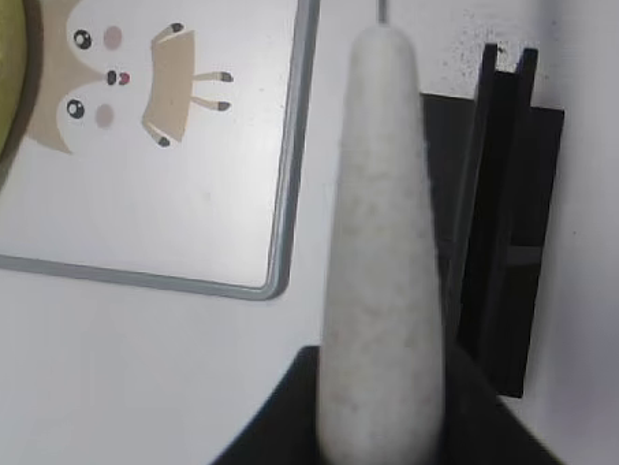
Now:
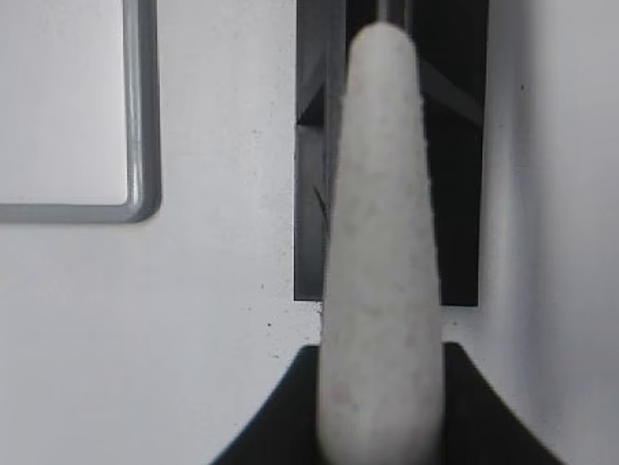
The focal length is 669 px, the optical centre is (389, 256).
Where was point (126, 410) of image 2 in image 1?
hidden
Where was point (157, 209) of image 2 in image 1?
[284, 291]
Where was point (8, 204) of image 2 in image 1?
[175, 276]
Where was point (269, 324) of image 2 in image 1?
hidden
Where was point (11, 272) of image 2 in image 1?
[167, 326]
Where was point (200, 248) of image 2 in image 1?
[312, 324]
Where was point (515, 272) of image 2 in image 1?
[554, 372]
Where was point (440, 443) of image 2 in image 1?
on the gripper
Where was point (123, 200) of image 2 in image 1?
[261, 284]
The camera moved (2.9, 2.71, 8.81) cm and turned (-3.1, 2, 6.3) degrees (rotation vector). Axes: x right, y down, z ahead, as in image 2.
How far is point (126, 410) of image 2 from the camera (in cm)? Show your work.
Same point in image 1: hidden, so can't triangulate
Depth by eye: about 30.3 cm
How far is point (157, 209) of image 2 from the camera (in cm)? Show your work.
Same point in image 1: (284, 291)
Lens distortion: small
With the camera's turn undone = (284, 291) rotated by (3.1, -2, -6.3) degrees = (263, 268)
Parallax in x = 263 - 157 = 106 px
Pixels from centre = 263 - 389 = -126 px
Depth = (focal length * move right - pixels from centre * move ahead) / parallax = (669 * 2.9 - (-126) * 8.81) / 106 = (1940.1 - (-1110.06)) / 106 = 3050.16 / 106 = 28.8 cm
